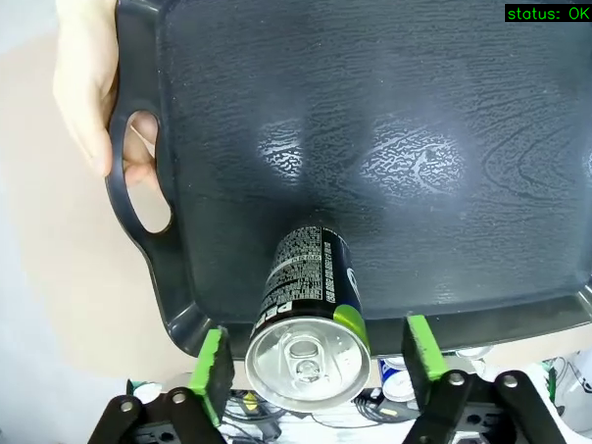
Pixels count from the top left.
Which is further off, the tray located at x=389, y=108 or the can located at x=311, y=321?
the tray
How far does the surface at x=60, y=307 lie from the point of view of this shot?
20.4 inches
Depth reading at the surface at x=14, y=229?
18.5 inches
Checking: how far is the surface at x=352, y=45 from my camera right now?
8.2 inches
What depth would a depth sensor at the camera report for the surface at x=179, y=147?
9.4 inches
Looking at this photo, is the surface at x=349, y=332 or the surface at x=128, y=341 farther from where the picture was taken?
the surface at x=128, y=341
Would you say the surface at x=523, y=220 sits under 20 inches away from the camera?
yep
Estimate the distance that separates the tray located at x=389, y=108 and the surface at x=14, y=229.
23.7 inches
